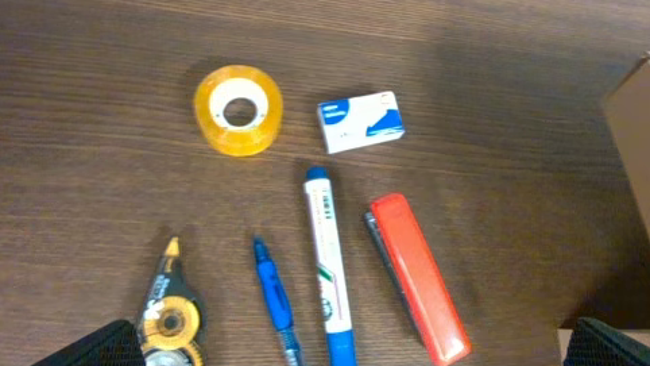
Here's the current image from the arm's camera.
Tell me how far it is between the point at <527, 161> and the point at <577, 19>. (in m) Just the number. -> 0.144
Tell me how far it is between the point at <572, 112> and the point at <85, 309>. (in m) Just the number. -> 0.362
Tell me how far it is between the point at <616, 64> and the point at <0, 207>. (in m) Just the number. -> 0.455
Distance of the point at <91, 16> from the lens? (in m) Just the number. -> 0.311
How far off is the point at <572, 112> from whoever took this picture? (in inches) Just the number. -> 12.9
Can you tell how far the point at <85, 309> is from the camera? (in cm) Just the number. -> 26.1
